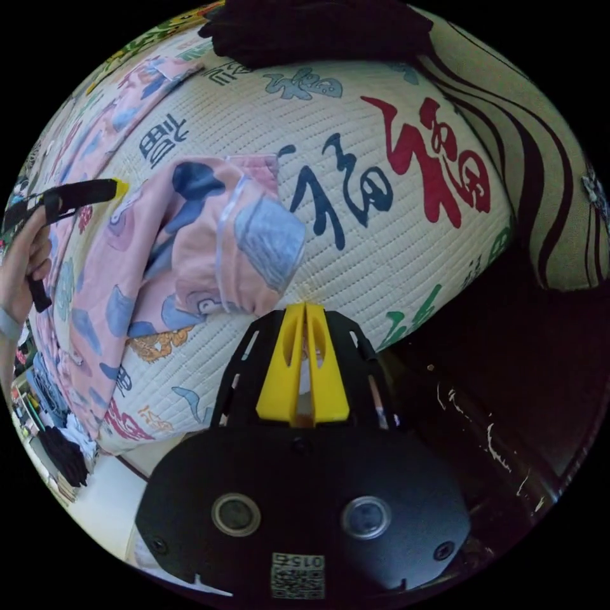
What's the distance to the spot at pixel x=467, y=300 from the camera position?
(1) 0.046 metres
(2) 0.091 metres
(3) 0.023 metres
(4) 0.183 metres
4
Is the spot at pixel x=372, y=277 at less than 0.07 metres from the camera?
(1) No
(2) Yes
1
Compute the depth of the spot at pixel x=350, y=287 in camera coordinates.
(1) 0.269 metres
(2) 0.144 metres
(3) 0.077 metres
2
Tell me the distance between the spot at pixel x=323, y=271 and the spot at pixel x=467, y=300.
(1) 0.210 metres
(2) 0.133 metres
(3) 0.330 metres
1
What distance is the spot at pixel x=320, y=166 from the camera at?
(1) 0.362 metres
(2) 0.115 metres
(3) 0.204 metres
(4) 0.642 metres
2
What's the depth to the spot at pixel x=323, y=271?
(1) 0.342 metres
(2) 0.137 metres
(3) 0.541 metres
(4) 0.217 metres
2
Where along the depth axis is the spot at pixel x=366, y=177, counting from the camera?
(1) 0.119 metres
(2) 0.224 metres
1
